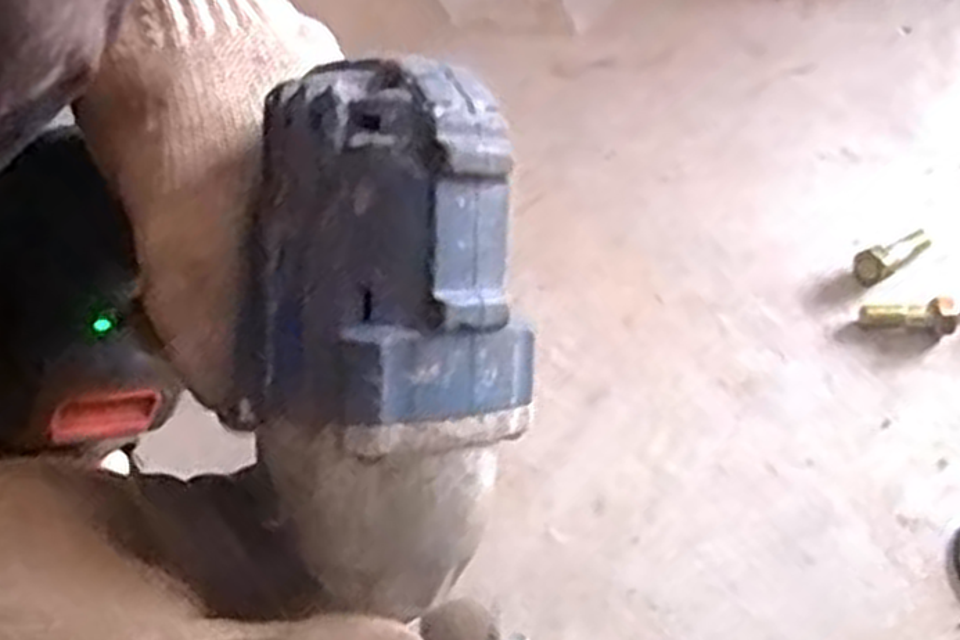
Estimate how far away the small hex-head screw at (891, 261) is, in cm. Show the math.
Endpoints: (853, 277), (926, 233)
True span ≈ 4.5 cm
Span in pixels = √((926 - 853)² + (277 - 233)²) = 85 px
Focal length ≈ 1110 px
Depth = focal length · true span / span in pixels = 1110 · 4.5 / 85 = 58.8 cm
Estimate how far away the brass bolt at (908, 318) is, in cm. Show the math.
Endpoints: (857, 316), (959, 316)
True span ≈ 5.3 cm
Span in pixels = 959 - 857 = 102 px
Depth = focal length · true span / span in pixels = 1110 · 5.3 / 102 = 57.7 cm
